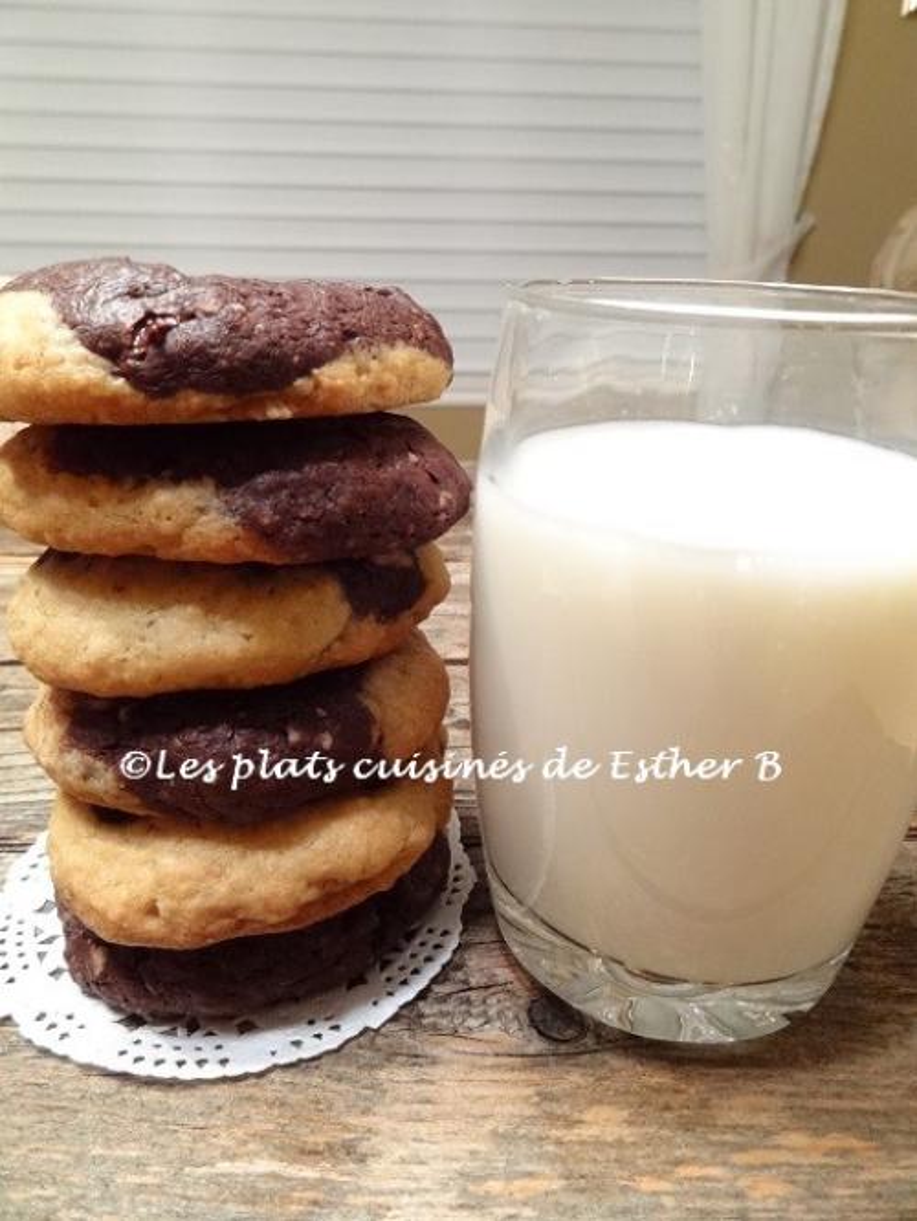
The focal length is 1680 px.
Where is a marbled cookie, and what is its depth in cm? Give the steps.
Pixel: (213, 620)
Endpoints: (11, 631), (448, 591)
Apparent size = sqrt((448 - 11)**2 + (631 - 591)**2) = 439 px
Actual size ~ 6.6 cm
Depth = focal length * actual size / apparent size = 1680 * 6.6 / 439 = 25.3 cm
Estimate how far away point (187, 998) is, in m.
0.267
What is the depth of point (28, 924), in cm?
29.2
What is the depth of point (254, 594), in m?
0.251
